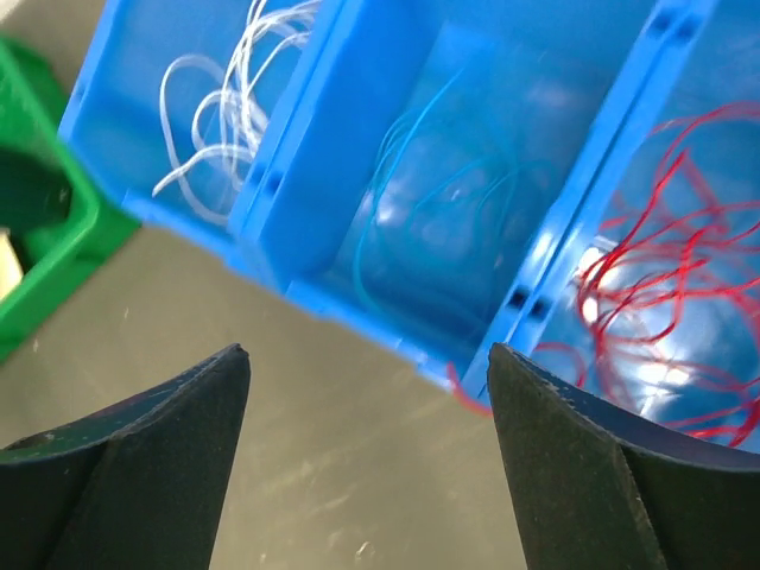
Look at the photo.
(1) Suppose a fan blew on the blue bin at 705,68 from the side that faces away from the centre of the picture. Which way would it get pushed, right or left?
Solution: left
(2) Taking max over x of the image's centre point and the green tray at 64,252, which would be picked, the object or the centre?
Solution: the centre
(3) For a narrow frame that holds only half the photo, right or left, which half should go in so the part of the blue bin at 705,68 is included?
Solution: right
